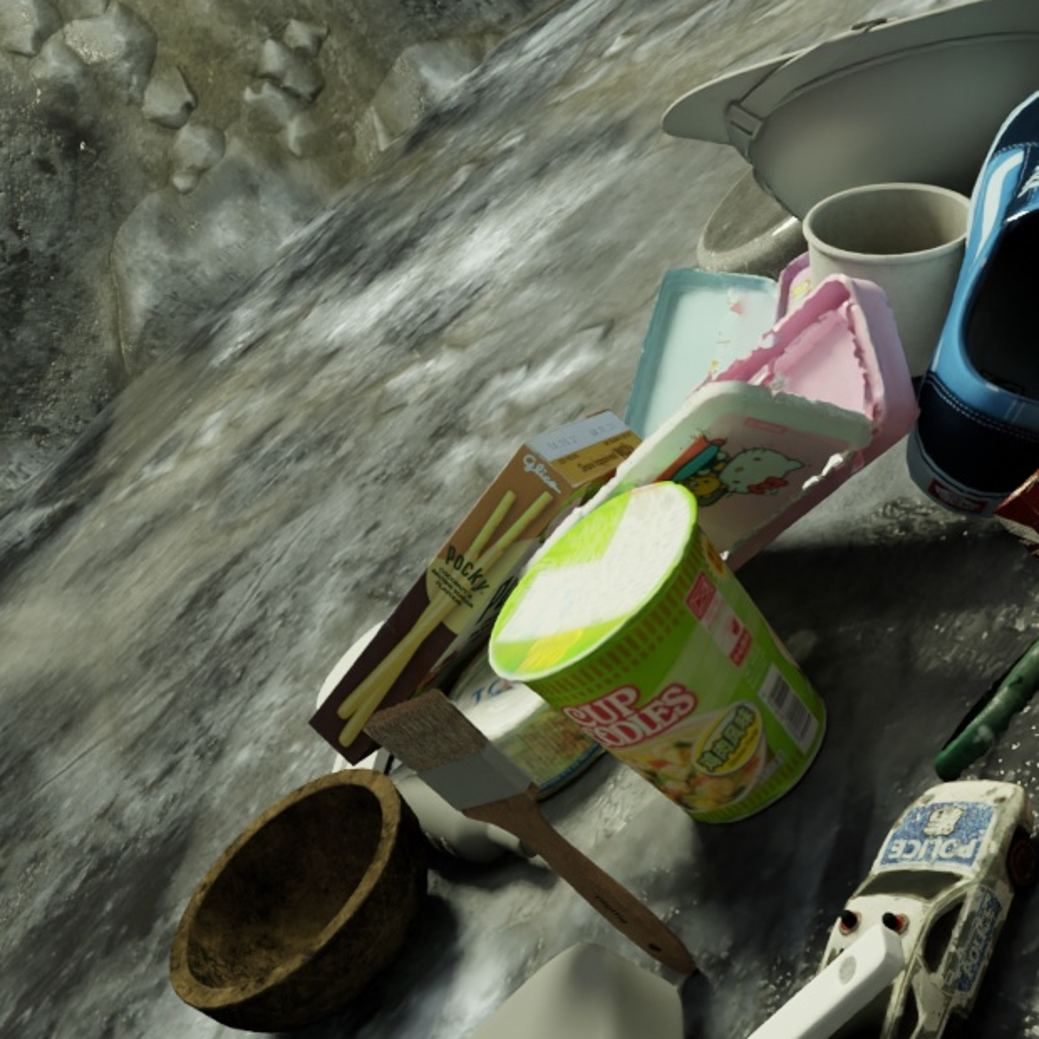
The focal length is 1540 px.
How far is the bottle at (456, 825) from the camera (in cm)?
68.4
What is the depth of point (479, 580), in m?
0.738
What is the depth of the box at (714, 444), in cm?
65.9
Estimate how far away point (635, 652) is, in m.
0.543
